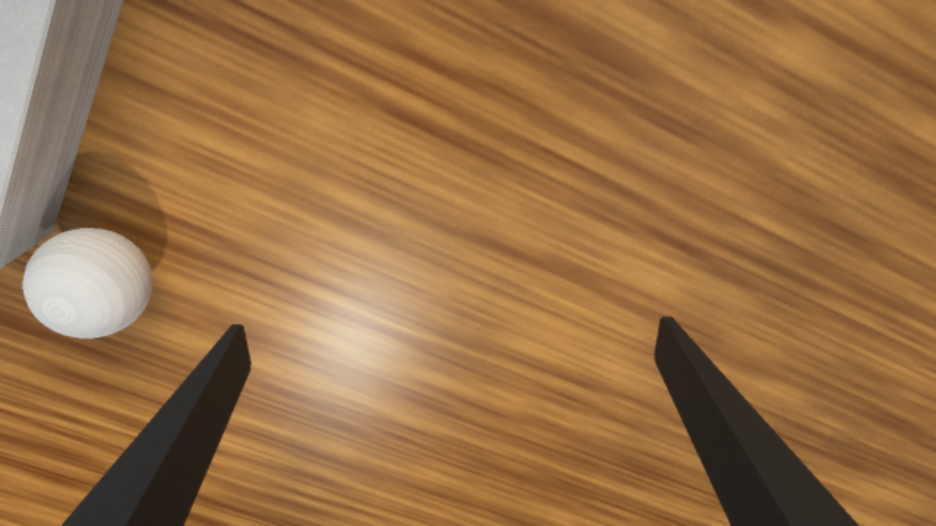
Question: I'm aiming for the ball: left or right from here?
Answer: Left

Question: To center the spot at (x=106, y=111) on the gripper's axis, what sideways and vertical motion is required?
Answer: Left by 12.0 cm, up by 3.7 cm

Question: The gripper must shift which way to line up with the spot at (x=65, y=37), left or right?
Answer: Left

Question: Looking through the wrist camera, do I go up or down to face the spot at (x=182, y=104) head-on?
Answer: Up

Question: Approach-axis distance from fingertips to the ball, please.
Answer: Roughly 5.4 cm

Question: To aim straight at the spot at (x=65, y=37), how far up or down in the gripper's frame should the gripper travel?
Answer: Up by 6.5 cm

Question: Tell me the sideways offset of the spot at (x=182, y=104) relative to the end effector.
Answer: Left by 9.3 cm

